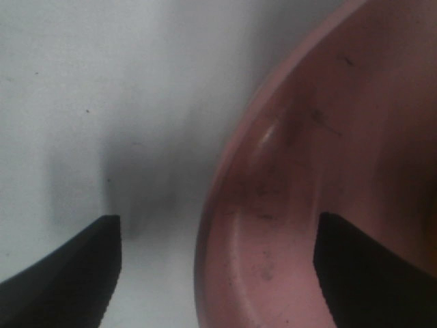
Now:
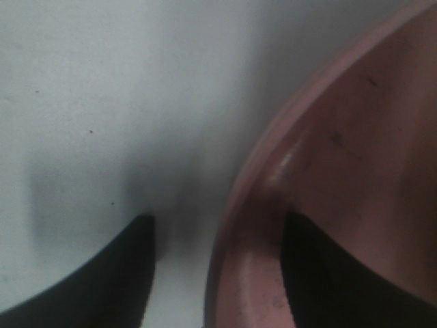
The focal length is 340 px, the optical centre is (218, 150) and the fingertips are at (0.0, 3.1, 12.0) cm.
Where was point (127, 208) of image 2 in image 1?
[122, 185]
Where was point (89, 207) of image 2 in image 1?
[90, 185]
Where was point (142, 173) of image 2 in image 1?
[136, 150]
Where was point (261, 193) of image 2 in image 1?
[244, 169]
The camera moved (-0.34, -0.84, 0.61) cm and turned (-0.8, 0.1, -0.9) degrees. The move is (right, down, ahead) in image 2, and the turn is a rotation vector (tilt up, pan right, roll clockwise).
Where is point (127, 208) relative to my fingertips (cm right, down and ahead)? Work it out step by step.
In image 1: (122, 185)
Lens distortion: small
With the camera's turn undone = (122, 185) rotated by (0.8, -0.1, 0.9) degrees = (121, 179)
Disparity in y = 179 - 208 = -29 px
Pixels from centre = 179 - 150 = 29 px
Depth = (focal length × move down - pixels from centre × move ahead) / disparity = (340 × (-0.84) - 29 × 0.61) / (-29) = (-285.6 - 17.69) / (-29) = -303.29 / (-29) = 10.5 cm
Right of the camera = (x - centre x) × depth / focal length = (127 - 218) × 10.5 / 340 = -2.8 cm
Down from the camera = (y - centre y) × depth / focal length = (208 - 150) × 10.5 / 340 = 1.8 cm
From the fingertips = (right, down, depth) - fingertips = (-2.8, 1.8, 10.5) - (0.0, 3.1, 12.0) = (-2.8, -1.3, -1.5) cm
Would closing now pinch that exact spot? maybe
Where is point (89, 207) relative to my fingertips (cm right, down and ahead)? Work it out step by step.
In image 1: (90, 185)
Lens distortion: small
With the camera's turn undone = (90, 185) rotated by (0.8, -0.1, 0.9) degrees = (89, 178)
Disparity in y = 178 - 207 = -29 px
Pixels from centre = 178 - 150 = 28 px
Depth = (focal length × move down - pixels from centre × move ahead) / disparity = (340 × (-0.84) - 28 × 0.61) / (-29) = (-285.6 - 17.08) / (-29) = -302.68 / (-29) = 10.4 cm
Right of the camera = (x - centre x) × depth / focal length = (89 - 218) × 10.4 / 340 = -3.9 cm
Down from the camera = (y - centre y) × depth / focal length = (207 - 150) × 10.4 / 340 = 1.7 cm
From the fingertips = (right, down, depth) - fingertips = (-3.9, 1.7, 10.4) - (0.0, 3.1, 12.0) = (-3.9, -1.4, -1.6) cm
Would closing now pinch that exact spot? no
